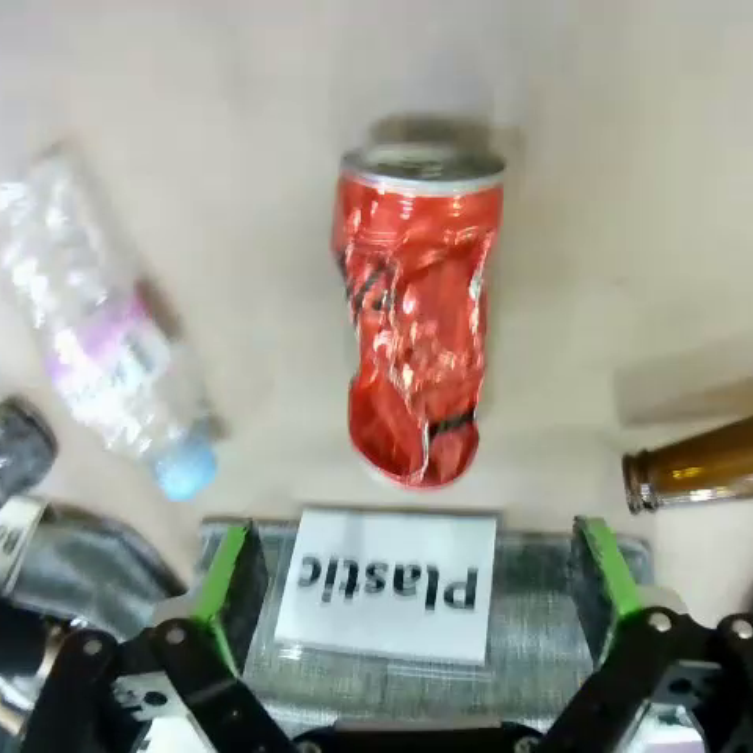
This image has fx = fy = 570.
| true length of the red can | 12.1 cm. |
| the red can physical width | 4.5 cm. |
